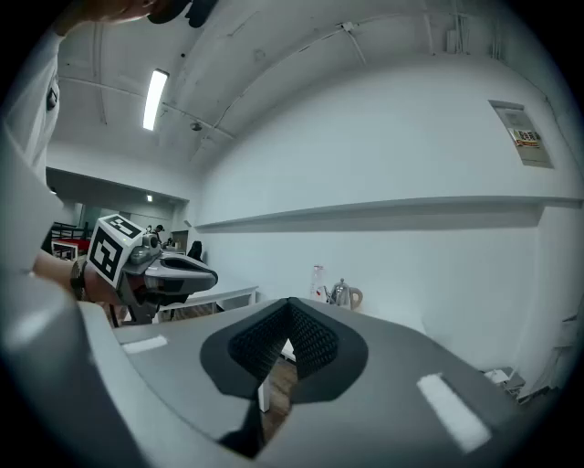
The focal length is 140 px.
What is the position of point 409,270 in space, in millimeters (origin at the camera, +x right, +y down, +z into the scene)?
(745, 230, 692)

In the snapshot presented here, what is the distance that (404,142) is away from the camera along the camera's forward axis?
0.644 m

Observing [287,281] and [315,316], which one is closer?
[315,316]

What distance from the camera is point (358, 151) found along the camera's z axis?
2.757 ft

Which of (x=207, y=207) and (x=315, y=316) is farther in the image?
(x=207, y=207)

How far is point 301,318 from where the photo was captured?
85mm

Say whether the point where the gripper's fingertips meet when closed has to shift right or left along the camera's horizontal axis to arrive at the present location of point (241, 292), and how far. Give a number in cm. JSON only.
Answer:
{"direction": "left", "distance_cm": 45.5}

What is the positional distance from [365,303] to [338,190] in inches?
31.57

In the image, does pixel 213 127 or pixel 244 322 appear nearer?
pixel 244 322

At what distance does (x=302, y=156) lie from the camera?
44.94 inches

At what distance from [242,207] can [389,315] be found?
1744mm

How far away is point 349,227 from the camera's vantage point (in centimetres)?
97.1

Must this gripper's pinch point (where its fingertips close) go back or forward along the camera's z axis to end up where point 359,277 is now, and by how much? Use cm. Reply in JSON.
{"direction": "forward", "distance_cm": 77.2}

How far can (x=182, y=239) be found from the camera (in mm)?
3607

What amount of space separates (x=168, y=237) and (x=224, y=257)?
3828 millimetres

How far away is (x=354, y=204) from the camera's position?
84.2 centimetres

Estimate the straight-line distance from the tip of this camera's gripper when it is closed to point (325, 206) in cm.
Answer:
91.6

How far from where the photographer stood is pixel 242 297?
1637mm

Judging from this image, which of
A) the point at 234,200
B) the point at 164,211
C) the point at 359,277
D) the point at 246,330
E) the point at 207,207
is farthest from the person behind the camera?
the point at 164,211

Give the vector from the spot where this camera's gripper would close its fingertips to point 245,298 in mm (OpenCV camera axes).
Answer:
(-551, 761, 1480)

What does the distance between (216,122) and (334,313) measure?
9.636 ft

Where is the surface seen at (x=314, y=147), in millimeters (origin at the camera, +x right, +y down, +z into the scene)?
(208, -747, 1077)

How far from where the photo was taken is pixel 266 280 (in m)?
1.403

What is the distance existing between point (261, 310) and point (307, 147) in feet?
4.377

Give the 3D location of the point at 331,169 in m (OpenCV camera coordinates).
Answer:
(0.309, -0.479, 0.955)

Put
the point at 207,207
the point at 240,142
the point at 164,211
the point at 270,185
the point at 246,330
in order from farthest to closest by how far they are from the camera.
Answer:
the point at 164,211 → the point at 207,207 → the point at 240,142 → the point at 270,185 → the point at 246,330

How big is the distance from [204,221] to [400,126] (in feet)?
9.890
